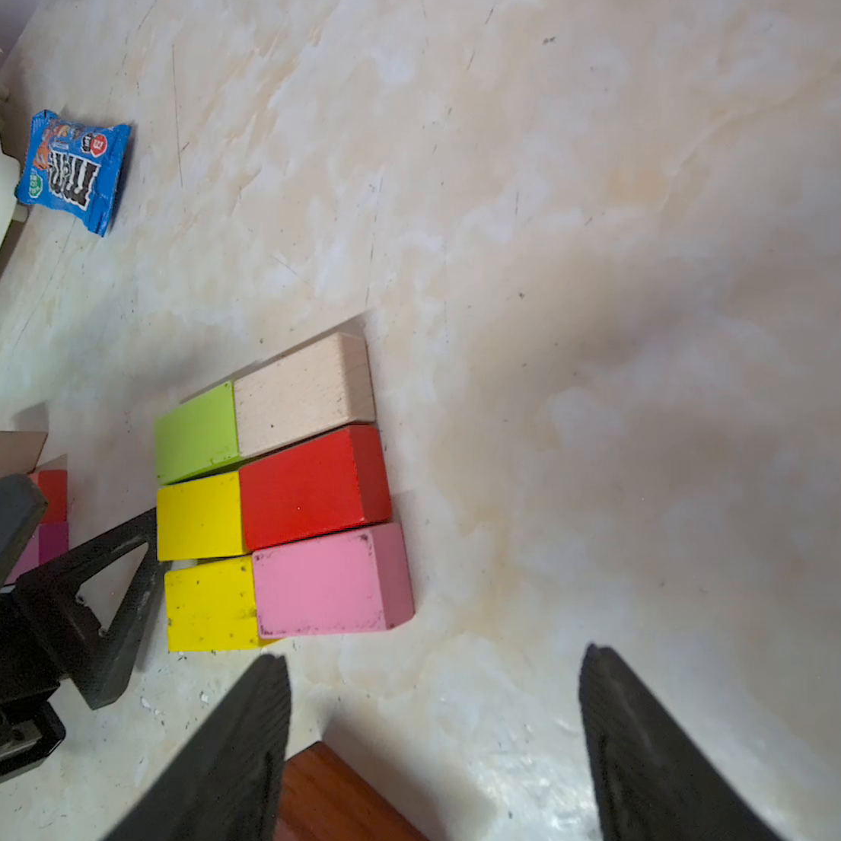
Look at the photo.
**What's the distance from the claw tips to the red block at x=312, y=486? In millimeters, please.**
Approximately 96 millimeters.

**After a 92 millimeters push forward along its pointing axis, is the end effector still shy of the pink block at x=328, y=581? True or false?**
False.

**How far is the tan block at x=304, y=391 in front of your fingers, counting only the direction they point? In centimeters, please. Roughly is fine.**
Estimated 10 centimeters.

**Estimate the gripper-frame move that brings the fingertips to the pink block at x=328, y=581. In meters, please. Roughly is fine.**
In the end effector's own frame, reaching the pink block at x=328, y=581 takes a move of 0.04 meters to the left, 0.04 meters down and 0.06 meters forward.

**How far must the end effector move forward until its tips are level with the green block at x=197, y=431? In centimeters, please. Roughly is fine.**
13 centimeters in the pointing direction.

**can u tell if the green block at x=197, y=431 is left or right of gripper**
Should be left.

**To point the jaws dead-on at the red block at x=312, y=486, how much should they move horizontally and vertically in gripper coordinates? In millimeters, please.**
The alignment correction needed for the red block at x=312, y=486 in gripper coordinates is 43 millimeters to the left and 21 millimeters down.

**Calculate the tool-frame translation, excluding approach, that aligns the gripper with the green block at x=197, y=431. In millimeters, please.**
Move the gripper 103 millimeters to the left and 27 millimeters down.

